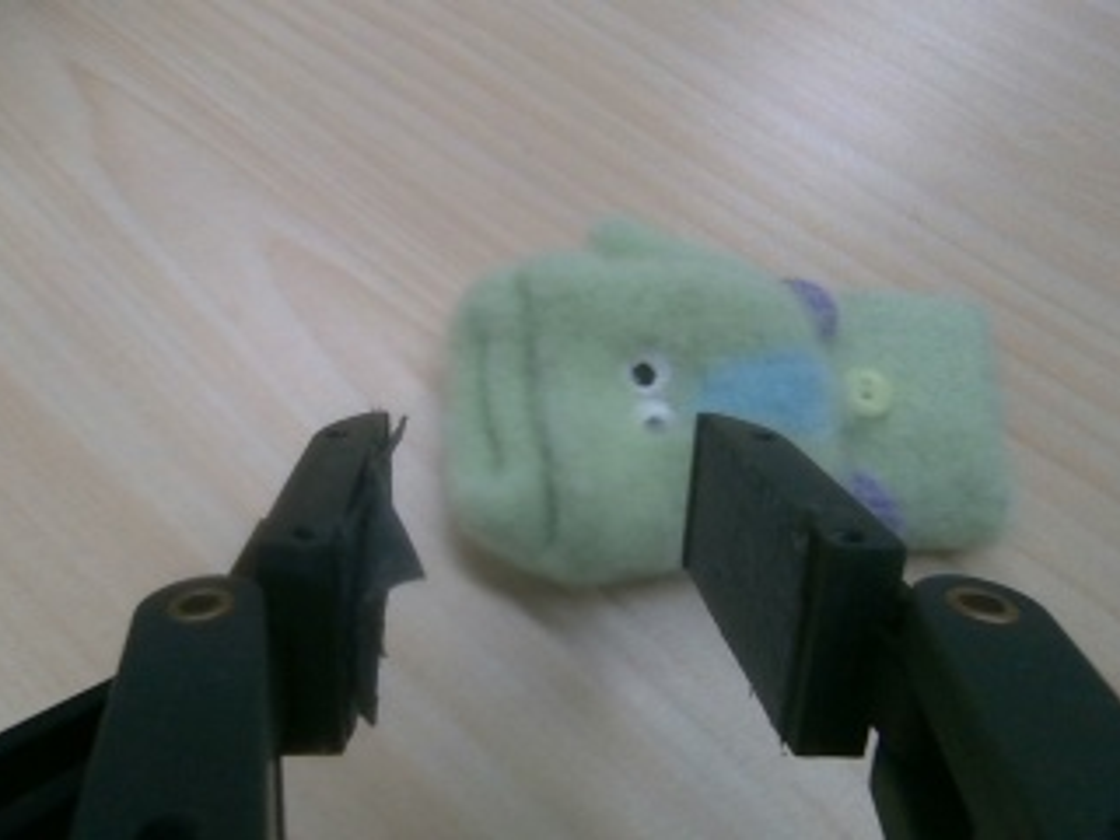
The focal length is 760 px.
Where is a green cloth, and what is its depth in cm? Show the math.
Location: (628, 334)
Edge pixels: (449, 418), (989, 365)
Span in the image = sqrt((989 - 449)^2 + (418 - 365)^2) = 543 px
Real span ≈ 12.3 cm
Distance from the camera = focal length * real span / span in the image = 760 * 12.3 / 543 = 17.2 cm
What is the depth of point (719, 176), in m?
0.20
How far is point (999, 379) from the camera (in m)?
0.18
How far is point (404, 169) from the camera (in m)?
0.20
